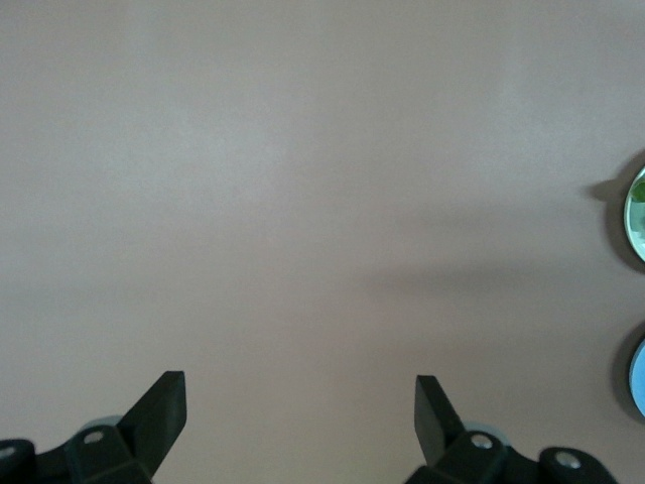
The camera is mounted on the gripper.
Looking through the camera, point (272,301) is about 58.8 cm away.
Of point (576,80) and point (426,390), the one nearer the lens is point (426,390).
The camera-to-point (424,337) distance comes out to 58.8 cm.
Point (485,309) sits 58.0 cm from the camera.
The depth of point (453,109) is 54.4 cm.
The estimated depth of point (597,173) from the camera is 55.1 cm.
